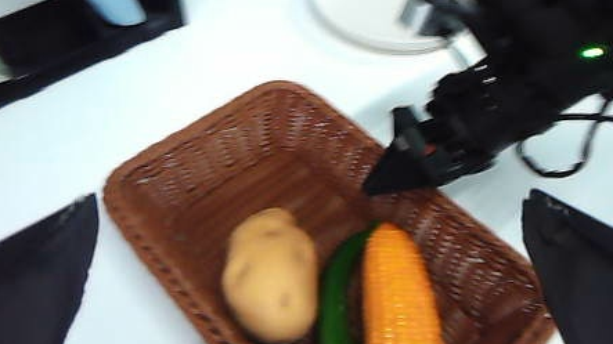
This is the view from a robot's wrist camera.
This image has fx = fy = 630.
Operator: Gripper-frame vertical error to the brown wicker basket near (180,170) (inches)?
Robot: The TCP, moving up or down in the end effector's frame to center on the brown wicker basket near (180,170), needs to go 6.7 in down.
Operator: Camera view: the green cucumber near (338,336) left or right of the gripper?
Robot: The side of the gripper that the green cucumber near (338,336) is on is the right.
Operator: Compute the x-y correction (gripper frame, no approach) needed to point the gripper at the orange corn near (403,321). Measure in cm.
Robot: The sideways and vertical offset from the gripper's axis to the orange corn near (403,321) is 5.7 cm right and 20.9 cm down.
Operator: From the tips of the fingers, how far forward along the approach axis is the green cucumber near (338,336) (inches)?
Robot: Along the tool axis, the green cucumber near (338,336) sits beyond the tool tip by 8.5 in.
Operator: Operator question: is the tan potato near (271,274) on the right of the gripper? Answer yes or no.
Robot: No.
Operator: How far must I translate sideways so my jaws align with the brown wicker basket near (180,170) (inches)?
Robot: The left/right gap between the gripper fingers and the brown wicker basket near (180,170) measures 4.2 in left.
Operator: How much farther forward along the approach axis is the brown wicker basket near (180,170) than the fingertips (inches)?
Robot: The brown wicker basket near (180,170) lies ahead of the gripper tips, along the gripper axis, by 13.2 in.
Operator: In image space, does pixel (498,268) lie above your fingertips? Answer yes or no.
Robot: No.
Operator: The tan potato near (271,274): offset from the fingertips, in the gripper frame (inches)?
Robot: The hand-frame displacement from the fingertips to the tan potato near (271,274) is 1.1 in left, 7.7 in down and 9.3 in forward.
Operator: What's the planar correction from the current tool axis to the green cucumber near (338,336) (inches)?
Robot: To center the green cucumber near (338,336) on the tool axis, the gripper moves 0.6 in right and 9.0 in down.
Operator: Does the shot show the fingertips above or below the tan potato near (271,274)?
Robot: In the shot, the fingertips are above the tan potato near (271,274).
